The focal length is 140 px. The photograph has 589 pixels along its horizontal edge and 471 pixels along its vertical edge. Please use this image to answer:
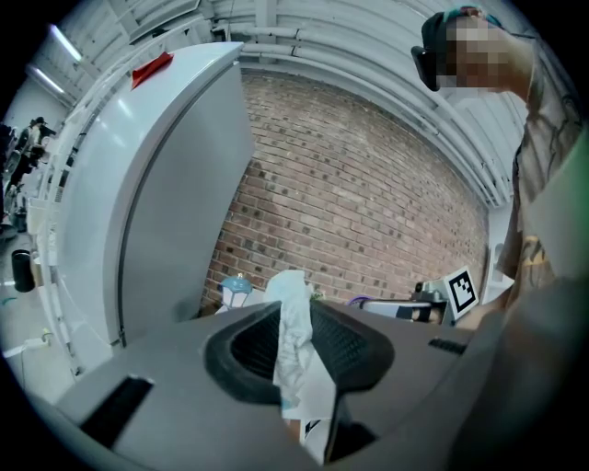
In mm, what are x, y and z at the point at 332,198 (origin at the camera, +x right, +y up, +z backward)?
(224, 219, -791)

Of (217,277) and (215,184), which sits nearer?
(215,184)

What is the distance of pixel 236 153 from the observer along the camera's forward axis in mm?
522

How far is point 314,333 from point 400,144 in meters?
1.46

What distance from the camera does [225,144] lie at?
0.43 meters

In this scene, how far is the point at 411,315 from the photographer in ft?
0.49

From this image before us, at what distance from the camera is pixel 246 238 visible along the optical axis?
73.4 cm

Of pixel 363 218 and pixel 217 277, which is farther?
pixel 363 218

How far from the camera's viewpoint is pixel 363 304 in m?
0.19

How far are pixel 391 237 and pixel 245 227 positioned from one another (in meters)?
0.92

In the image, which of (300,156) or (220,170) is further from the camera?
(300,156)

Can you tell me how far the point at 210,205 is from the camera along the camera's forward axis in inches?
19.40

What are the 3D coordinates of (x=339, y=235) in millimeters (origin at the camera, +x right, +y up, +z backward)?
(257, -5, -783)

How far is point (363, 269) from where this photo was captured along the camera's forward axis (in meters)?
0.79

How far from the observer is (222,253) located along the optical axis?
71.6cm

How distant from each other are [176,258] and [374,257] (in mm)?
986

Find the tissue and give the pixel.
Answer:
(292,284)

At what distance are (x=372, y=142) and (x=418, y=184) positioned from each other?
1.685ft
